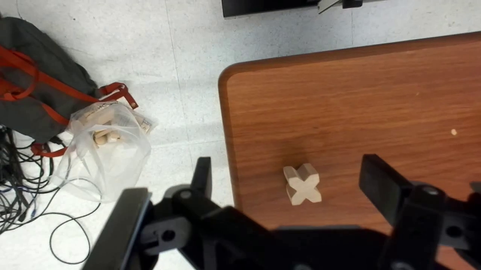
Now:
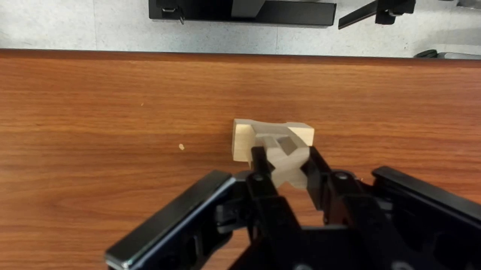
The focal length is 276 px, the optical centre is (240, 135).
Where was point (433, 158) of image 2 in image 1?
out of view
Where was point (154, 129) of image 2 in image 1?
[427, 117]
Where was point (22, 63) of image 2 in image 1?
[305, 70]
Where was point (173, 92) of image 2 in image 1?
[450, 76]
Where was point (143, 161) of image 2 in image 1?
[413, 151]
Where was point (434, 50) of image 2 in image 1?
out of view
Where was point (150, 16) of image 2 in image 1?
[224, 15]
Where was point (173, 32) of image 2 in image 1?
[246, 27]
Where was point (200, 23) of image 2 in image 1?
[271, 13]
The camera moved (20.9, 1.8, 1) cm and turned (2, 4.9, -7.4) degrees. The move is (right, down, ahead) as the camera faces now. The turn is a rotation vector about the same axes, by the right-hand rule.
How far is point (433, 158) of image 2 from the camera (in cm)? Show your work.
Same point in image 1: out of view, so can't triangulate
Depth ≈ 25.2 cm
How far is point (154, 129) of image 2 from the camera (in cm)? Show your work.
Same point in image 1: (427, 117)
Lens distortion: small
Corrected for the turn = (427, 117) rotated by (-2, -4.9, 7.4) degrees = (394, 149)
Parallax in x = 394 − 154 = 240 px
Pixels from centre = 394 − 240 = 154 px
Depth = (focal length × move right − pixels from centre × move ahead) ÷ parallax = (276 × 20.9 − 154 × 1) ÷ 240 = (5768.4 − 154) ÷ 240 = 5614.4 ÷ 240 = 23.4 cm
